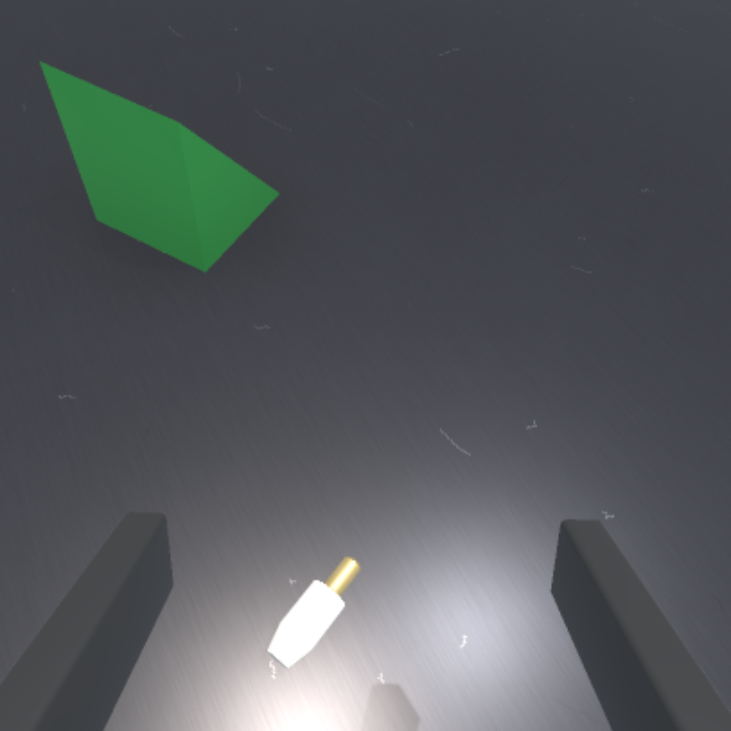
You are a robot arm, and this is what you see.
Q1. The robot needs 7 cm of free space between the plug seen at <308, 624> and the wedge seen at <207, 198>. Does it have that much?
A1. Yes

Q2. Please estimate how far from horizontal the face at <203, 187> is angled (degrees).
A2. 90

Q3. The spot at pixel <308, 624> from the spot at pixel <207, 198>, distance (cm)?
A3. 14

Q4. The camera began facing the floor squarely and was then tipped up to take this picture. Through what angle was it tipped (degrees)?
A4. 35

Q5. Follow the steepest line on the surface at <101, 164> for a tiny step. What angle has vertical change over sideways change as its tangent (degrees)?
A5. 90

